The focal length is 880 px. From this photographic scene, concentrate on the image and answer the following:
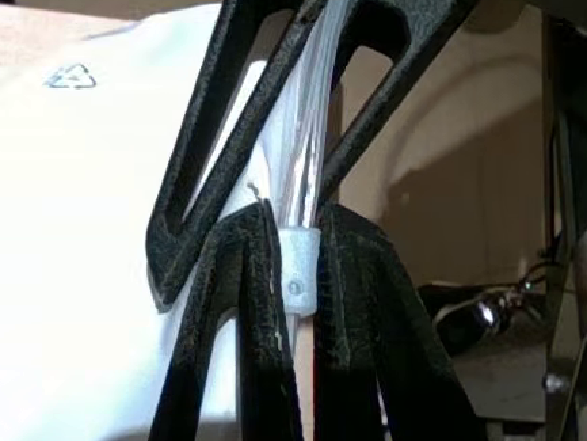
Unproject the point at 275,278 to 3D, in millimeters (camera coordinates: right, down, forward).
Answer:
(-3, 8, 115)

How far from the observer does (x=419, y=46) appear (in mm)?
151

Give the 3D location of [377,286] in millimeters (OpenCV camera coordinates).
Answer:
(10, 9, 115)

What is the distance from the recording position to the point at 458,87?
1.241 m

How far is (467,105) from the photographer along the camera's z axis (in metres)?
1.234

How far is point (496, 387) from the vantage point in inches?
32.67

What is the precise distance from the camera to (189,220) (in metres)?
0.147

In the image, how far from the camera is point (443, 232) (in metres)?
1.156

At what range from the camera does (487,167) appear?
1.207 m

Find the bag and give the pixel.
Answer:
[25, 334]

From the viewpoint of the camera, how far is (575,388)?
1.417 ft
